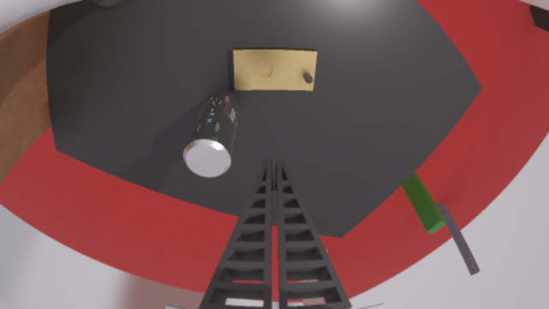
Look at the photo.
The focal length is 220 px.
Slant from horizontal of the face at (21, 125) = 90 degrees
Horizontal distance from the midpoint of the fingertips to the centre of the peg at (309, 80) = 6cm
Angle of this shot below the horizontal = 51 degrees
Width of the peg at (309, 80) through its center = 1cm
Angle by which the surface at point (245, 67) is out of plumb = 90 degrees
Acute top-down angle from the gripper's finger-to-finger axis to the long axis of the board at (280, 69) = 2 degrees
